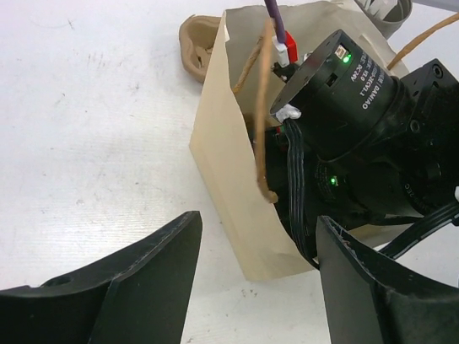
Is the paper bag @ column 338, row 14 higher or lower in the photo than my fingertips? higher
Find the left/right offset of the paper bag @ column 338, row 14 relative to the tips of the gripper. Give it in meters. right by 0.061 meters
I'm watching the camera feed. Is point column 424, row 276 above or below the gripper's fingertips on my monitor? below
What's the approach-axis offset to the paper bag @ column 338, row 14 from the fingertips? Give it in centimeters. 20.4 centimeters
